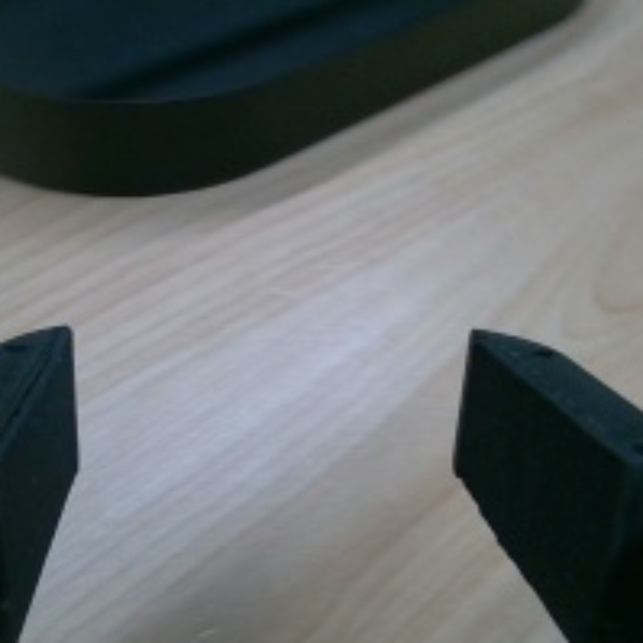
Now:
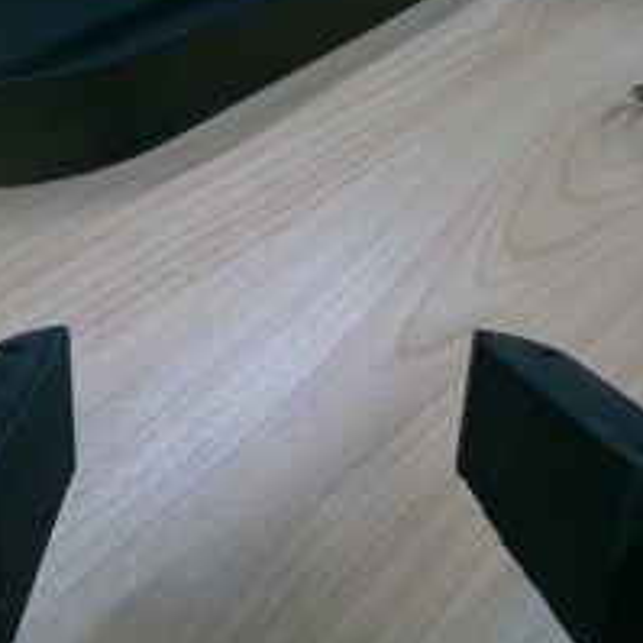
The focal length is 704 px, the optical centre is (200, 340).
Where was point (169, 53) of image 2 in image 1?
[286, 85]
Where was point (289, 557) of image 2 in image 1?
[373, 578]
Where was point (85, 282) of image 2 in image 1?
[190, 297]
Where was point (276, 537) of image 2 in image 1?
[362, 558]
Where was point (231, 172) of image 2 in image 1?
[331, 202]
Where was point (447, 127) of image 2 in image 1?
[542, 175]
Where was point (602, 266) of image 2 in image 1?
out of view
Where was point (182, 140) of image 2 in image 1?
[285, 166]
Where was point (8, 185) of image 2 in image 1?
[120, 196]
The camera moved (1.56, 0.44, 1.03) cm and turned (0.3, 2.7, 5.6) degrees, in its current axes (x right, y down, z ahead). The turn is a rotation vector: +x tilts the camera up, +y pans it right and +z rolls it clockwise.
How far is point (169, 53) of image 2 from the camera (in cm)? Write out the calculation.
Match in image 1: (286, 85)
Lens distortion: small
With the camera's turn undone = (286, 85) rotated by (-0.3, -2.7, -5.6) degrees = (228, 85)
Disparity in x = 228 − 169 = 59 px
Pixels from centre = 228 − 200 = 28 px
Depth = (focal length × move right − pixels from centre × move ahead) ÷ disparity = (704 × 1.56 − 28 × 1.03) ÷ 59 = (1098.24 − 28.84) ÷ 59 = 1069.4 ÷ 59 = 18.1 cm
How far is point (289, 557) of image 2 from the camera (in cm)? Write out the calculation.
Match in image 1: (373, 578)
Lens distortion: small
With the camera's turn undone = (373, 578) rotated by (-0.3, -2.7, -5.6) degrees = (361, 563)
Disparity in x = 361 − 289 = 72 px
Pixels from centre = 361 − 200 = 161 px
Depth = (focal length × move right − pixels from centre × move ahead) ÷ disparity = (704 × 1.56 − 161 × 1.03) ÷ 72 = (1098.24 − 165.83) ÷ 72 = 932.41 ÷ 72 = 13.0 cm
